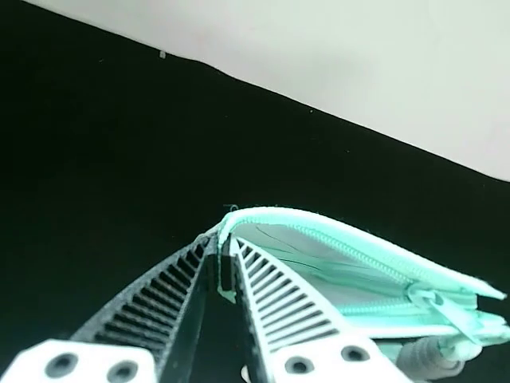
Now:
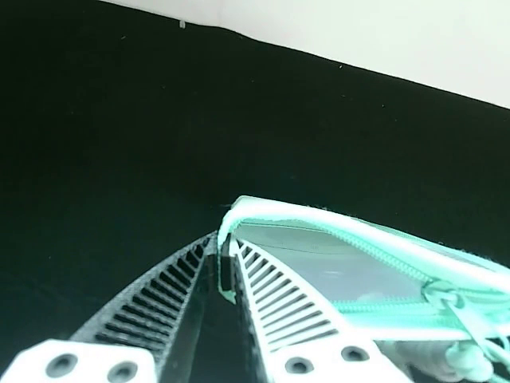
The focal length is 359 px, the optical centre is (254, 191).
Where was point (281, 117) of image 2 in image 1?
[253, 152]
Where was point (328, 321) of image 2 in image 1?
on the gripper
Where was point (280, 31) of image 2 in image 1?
[257, 72]
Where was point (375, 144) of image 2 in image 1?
[340, 185]
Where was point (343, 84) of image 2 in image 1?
[313, 127]
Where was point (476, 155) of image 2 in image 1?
[431, 203]
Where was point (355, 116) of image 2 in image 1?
[322, 158]
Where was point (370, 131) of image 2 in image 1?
[335, 172]
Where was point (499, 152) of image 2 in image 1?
[451, 202]
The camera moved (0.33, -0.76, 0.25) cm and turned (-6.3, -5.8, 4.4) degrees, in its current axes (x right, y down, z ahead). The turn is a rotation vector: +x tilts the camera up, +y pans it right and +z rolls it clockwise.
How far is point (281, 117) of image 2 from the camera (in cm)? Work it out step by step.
Match in image 1: (253, 152)
Lens distortion: small
Without the rotation = (253, 152) rotated by (6.3, 5.8, -4.4) degrees = (285, 110)
Shift in y = 110 − 117 = -7 px, too small to triangulate
Estimated depth ≈ 32.9 cm
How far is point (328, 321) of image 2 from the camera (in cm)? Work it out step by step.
Match in image 1: it moves with the camera, so can't triangulate
Estimated depth ≈ 9.2 cm
